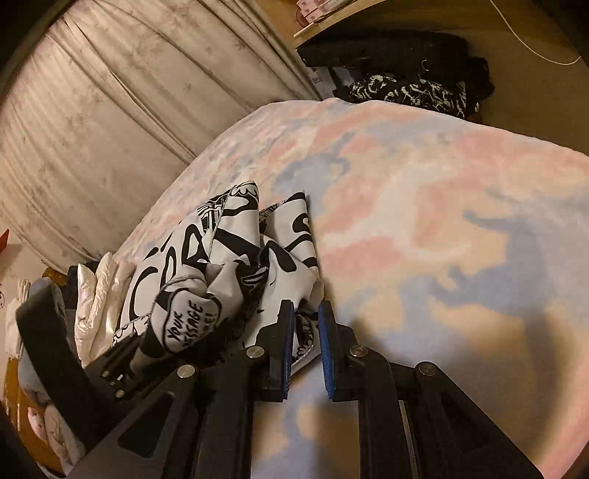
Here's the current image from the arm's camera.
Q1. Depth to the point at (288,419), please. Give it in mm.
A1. 137 millimetres

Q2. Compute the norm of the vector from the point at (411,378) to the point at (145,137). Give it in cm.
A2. 160.3 centimetres

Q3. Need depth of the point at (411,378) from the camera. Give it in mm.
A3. 63 millimetres

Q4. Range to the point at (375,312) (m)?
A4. 0.160 metres

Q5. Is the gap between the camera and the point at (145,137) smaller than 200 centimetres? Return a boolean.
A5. true

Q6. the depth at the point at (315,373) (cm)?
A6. 14.9 centimetres

